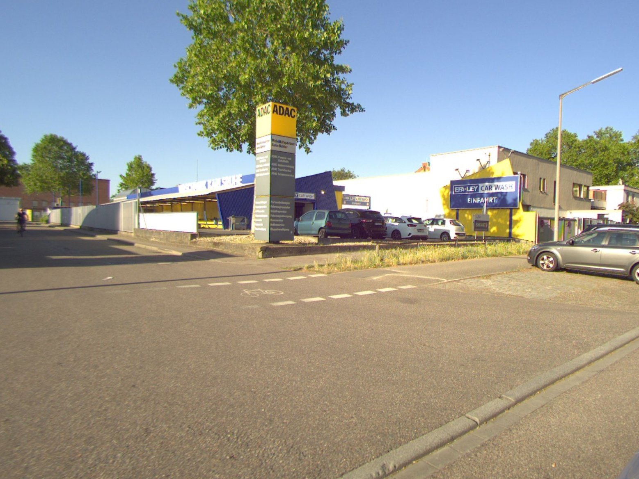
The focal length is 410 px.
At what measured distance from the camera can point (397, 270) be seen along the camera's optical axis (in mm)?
11757

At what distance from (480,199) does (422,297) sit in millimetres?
25935

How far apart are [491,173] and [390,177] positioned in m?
13.4

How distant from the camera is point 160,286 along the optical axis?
28.0ft

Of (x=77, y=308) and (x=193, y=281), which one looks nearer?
(x=77, y=308)

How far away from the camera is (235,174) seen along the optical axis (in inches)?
1538

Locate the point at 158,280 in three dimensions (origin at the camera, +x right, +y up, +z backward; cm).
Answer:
(-359, -88, -927)

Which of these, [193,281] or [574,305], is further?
[193,281]

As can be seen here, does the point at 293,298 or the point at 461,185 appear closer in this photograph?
the point at 293,298

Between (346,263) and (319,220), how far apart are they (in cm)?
656

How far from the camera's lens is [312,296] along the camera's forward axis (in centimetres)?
800

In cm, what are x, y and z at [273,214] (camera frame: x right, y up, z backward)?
(-175, 91, -1551)

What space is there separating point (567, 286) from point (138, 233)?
80.6 feet

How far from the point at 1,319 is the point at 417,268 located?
9771 mm

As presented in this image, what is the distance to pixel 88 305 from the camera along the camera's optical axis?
22.1 ft

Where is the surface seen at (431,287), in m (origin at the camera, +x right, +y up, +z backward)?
(2.58, -1.07, -9.33)

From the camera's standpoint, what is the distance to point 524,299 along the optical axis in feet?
27.4

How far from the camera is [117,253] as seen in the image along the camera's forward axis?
15872 millimetres

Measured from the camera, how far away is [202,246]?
18.3m

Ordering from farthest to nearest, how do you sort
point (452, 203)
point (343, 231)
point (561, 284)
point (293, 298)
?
point (452, 203)
point (343, 231)
point (561, 284)
point (293, 298)

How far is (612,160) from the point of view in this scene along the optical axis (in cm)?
6865

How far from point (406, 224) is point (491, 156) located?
16503mm

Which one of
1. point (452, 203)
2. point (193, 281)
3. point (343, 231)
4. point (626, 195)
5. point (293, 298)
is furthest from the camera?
point (626, 195)
